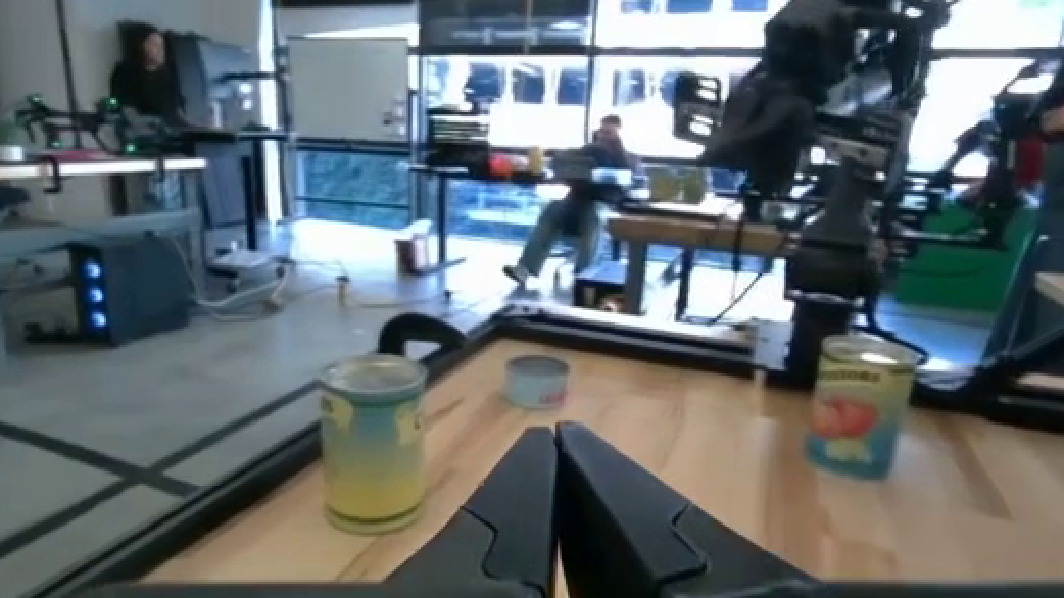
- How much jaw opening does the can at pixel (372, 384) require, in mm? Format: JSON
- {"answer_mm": 62}
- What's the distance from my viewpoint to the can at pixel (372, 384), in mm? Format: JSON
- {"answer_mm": 410}
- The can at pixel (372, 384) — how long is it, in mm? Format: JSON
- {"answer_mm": 115}
